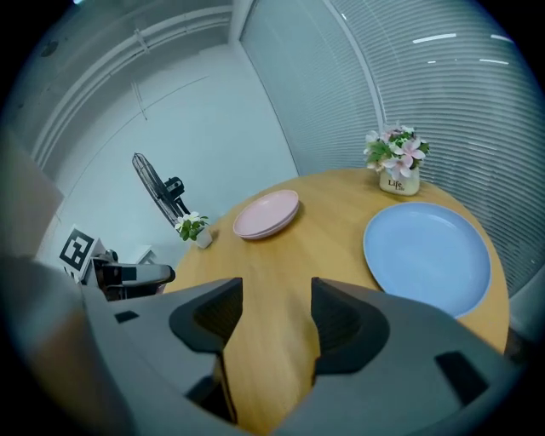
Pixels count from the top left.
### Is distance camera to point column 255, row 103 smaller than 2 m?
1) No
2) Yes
2)

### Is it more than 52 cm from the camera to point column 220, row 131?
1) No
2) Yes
2)

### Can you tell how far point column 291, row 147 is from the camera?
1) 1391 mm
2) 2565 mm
1)

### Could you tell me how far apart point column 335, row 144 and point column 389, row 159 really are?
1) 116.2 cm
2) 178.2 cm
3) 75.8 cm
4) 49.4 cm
3)

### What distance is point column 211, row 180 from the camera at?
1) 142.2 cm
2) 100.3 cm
1)

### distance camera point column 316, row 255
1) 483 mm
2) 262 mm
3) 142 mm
2)

